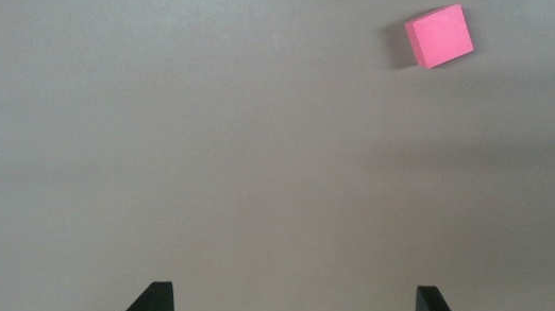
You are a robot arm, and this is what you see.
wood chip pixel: not in the image
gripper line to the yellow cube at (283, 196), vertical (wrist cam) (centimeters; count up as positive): not visible
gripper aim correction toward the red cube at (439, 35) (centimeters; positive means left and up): (-15, +17)
